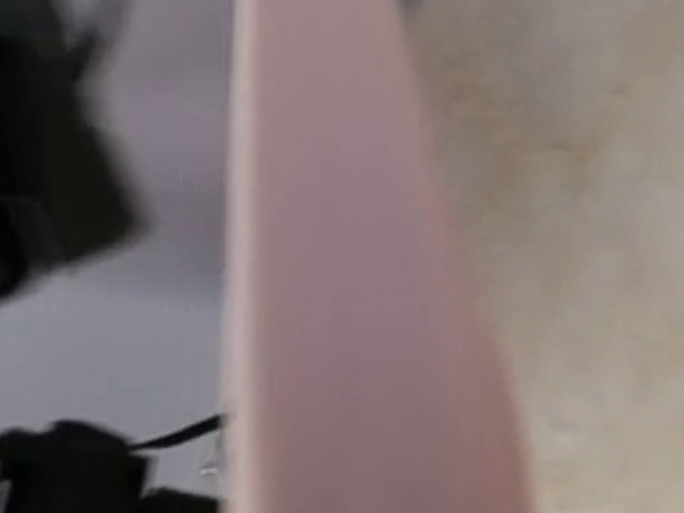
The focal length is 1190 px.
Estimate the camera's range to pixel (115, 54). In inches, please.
27.6 in
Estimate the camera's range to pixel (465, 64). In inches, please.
21.2 in
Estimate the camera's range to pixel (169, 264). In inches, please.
30.8 in
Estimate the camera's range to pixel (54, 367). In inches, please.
32.6 in
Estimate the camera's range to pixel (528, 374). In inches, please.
15.1 in
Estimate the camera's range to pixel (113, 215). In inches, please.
9.3 in
